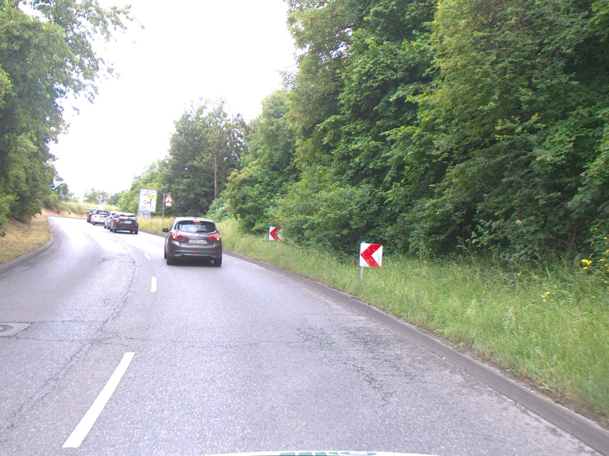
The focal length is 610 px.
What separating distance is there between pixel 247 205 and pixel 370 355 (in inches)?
1014

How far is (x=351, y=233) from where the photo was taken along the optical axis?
18.6 metres

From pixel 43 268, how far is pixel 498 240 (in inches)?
472

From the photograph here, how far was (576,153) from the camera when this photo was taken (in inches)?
416

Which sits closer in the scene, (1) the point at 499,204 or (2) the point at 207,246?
(1) the point at 499,204

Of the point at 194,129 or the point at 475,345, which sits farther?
the point at 194,129

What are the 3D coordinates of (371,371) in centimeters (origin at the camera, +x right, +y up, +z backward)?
(71, -146, -659)

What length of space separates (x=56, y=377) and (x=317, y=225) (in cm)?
1338

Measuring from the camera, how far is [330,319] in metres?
10.2

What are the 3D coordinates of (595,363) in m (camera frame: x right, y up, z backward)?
(2.39, -1.06, -5.08)

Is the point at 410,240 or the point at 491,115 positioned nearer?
the point at 491,115

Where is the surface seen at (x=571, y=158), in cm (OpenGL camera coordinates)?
(453, 113, -1047)

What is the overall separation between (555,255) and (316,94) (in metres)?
12.0

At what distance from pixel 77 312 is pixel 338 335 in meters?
4.43

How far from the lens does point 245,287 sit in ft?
46.4

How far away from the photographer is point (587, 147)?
10.3 metres

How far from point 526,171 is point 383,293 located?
3304mm

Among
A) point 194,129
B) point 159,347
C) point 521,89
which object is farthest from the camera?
point 194,129

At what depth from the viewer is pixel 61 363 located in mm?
6554

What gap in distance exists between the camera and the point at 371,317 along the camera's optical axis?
10.2 m

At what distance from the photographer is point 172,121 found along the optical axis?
7036 cm

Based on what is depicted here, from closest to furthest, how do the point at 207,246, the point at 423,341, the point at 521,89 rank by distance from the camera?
the point at 423,341 < the point at 521,89 < the point at 207,246

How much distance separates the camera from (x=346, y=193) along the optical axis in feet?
59.4
